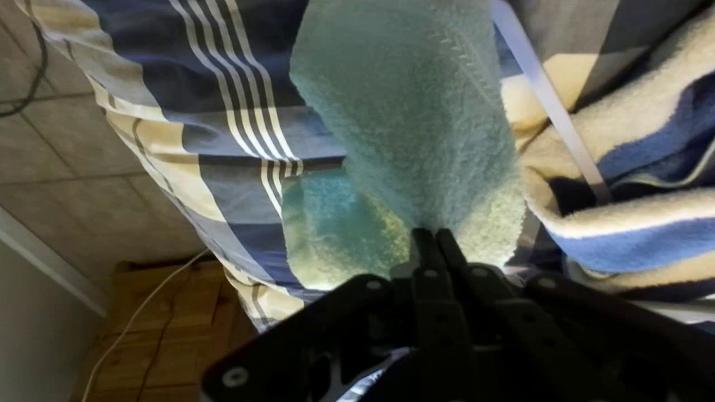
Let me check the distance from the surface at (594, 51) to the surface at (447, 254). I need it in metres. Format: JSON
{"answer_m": 0.20}

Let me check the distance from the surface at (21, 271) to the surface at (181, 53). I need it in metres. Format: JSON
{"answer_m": 1.80}

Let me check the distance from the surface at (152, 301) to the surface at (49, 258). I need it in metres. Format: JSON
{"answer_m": 0.50}

